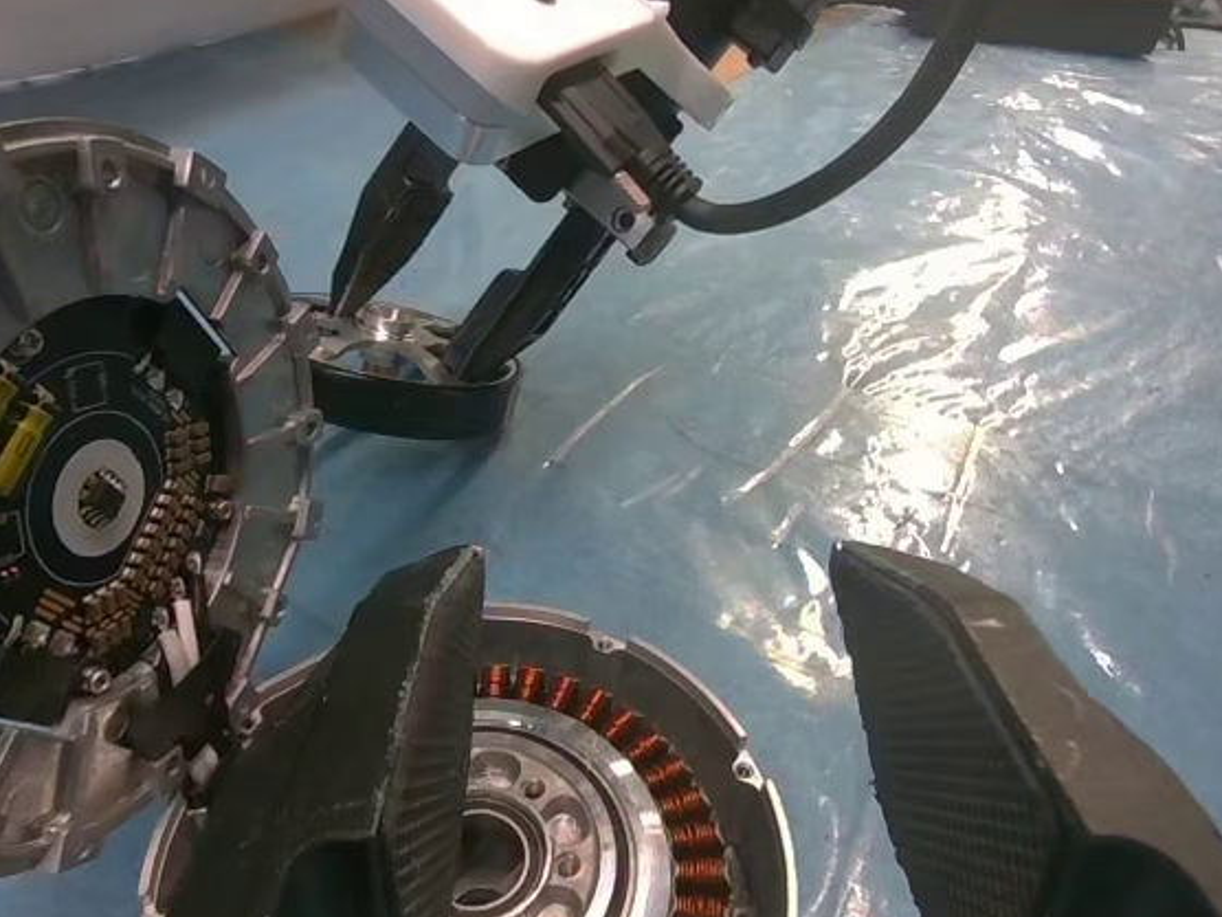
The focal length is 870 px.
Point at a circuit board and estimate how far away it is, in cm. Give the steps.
Location: (84, 462)
Opposite edges: (27, 720), (121, 297)
Size in pixels = √((121 - 27)² + (720 - 297)²) = 433 px
Real size ≈ 5.4 cm
Distance = focal length × real size / size in pixels = 870 × 5.4 / 433 = 10.8 cm
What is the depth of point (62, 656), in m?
0.111
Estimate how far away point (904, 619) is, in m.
0.083
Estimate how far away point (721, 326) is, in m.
0.322
